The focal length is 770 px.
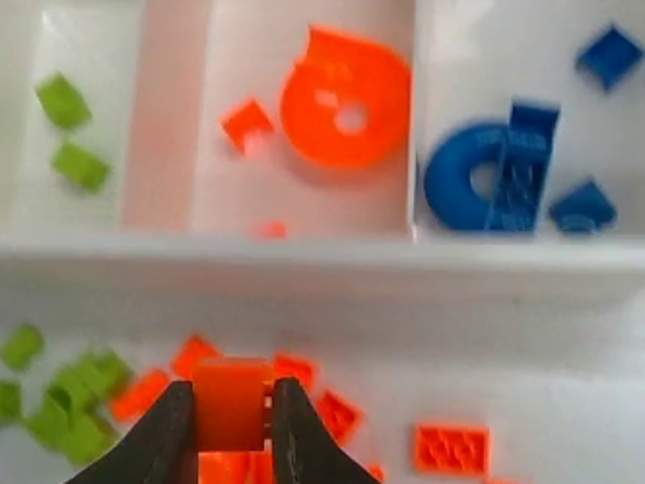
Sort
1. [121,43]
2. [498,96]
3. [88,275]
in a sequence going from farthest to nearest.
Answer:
1. [121,43]
2. [498,96]
3. [88,275]

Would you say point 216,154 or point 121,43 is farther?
point 121,43

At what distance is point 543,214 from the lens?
0.893 ft

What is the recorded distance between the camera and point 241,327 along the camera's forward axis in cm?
28.3

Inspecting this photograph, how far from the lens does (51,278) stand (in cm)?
28.8

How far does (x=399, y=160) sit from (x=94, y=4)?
150 mm

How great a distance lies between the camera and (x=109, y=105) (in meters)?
0.312

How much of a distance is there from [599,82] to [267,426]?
19.9 centimetres

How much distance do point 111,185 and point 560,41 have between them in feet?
0.579

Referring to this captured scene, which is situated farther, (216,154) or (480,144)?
(216,154)

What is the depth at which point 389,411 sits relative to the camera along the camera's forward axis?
10.52 inches

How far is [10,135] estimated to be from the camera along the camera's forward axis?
1.012ft

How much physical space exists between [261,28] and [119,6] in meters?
0.064

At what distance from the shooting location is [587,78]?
282 mm

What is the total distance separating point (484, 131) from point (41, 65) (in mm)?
186

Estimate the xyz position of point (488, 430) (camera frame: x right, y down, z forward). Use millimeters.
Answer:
(54, 62, 252)

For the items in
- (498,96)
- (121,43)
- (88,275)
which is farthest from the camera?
(121,43)

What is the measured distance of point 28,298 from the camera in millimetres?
300

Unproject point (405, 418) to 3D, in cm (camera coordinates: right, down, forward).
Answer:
(2.8, 6.1, 26.6)

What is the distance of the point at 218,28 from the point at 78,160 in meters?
0.077

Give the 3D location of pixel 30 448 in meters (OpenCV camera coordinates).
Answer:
(-0.113, 0.079, 0.284)

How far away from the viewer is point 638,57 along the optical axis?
272mm

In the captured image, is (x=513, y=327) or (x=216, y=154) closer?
(x=513, y=327)
